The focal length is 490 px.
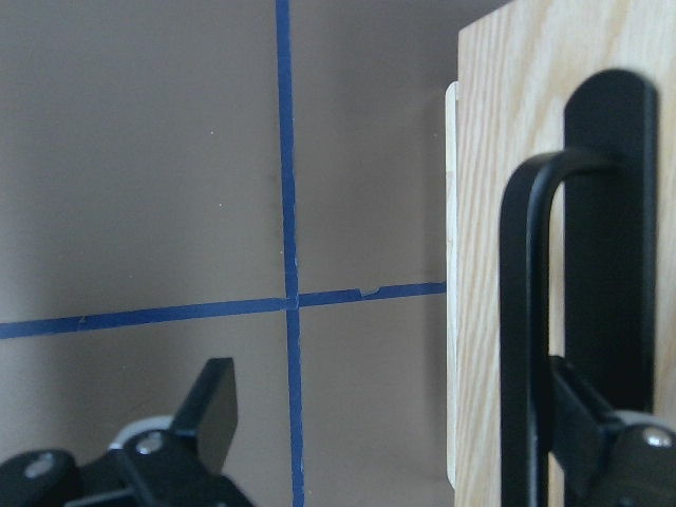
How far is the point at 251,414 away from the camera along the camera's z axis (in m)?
0.353

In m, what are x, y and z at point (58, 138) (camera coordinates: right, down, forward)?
(-0.172, -0.068, 0.295)

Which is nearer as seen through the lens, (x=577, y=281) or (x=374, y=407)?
(x=577, y=281)

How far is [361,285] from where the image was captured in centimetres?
37.0

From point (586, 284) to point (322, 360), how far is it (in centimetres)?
24.3

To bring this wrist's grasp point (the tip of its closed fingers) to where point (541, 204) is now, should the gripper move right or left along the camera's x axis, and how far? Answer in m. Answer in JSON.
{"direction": "right", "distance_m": 0.040}

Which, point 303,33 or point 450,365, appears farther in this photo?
point 450,365

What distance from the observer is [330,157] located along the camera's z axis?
13.82 inches

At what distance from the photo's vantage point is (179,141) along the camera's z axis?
31.7 cm

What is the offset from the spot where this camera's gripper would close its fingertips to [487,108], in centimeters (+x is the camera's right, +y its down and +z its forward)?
(5.2, -10.3, 6.3)

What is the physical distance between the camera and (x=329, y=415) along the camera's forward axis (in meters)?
0.373

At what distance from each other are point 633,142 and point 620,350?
6.0 centimetres

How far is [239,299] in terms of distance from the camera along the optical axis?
0.341 m

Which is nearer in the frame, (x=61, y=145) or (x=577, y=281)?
(x=577, y=281)

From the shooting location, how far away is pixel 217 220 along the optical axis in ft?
1.083

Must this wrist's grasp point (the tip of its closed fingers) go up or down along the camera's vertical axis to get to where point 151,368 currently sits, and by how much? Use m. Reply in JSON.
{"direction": "down", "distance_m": 0.038}

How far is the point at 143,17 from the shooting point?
30.2 centimetres

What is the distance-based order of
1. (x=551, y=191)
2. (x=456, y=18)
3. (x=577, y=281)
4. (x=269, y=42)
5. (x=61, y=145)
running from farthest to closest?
(x=456, y=18) > (x=269, y=42) > (x=61, y=145) > (x=577, y=281) > (x=551, y=191)

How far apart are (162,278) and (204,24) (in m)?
0.165

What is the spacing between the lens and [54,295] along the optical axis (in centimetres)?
30.3

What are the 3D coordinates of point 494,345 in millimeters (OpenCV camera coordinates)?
(68, 43, 225)

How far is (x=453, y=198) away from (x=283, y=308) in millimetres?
152

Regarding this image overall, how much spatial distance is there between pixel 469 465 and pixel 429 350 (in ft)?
0.475

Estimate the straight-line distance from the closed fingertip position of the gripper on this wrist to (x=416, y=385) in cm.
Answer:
25.0

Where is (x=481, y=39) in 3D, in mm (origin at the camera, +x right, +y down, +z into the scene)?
(61, -97, 225)

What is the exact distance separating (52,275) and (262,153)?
0.151m

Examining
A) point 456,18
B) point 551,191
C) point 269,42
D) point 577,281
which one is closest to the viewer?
point 551,191
